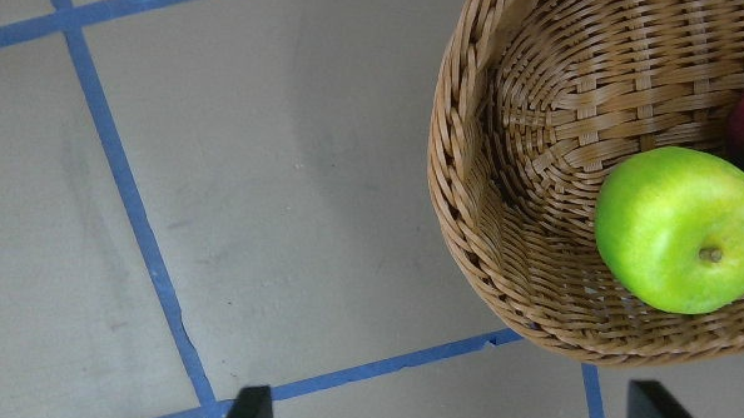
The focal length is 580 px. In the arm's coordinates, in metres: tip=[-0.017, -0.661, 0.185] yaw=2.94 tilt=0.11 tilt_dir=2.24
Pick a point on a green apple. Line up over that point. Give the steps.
Green apple: pixel (684, 229)
Where the gripper would land: (398, 229)
Gap right in the picture ≈ 0.130 m
Gap up in the picture ≈ 0.014 m
Picture right, in the arm's axes = (cos(yaw), sin(yaw)) = (cos(2.94), sin(2.94)) = (-0.980, 0.200)
Picture up, in the arm's axes = (-sin(yaw), cos(yaw)) = (-0.200, -0.980)
Move = gap right × picture right + gap up × picture up = 0.130 × (-0.980, 0.200) + 0.014 × (-0.200, -0.980) = (-0.130, 0.012) m
Target = tip + move = (-0.017, -0.661) + (-0.130, 0.012) = (-0.147, -0.649) m
Length of the move = √((-0.130)² + 0.012²) = 0.131 m
Lined up before moving (within 0.02 m)? 0.131 ≥ 0.02, so no
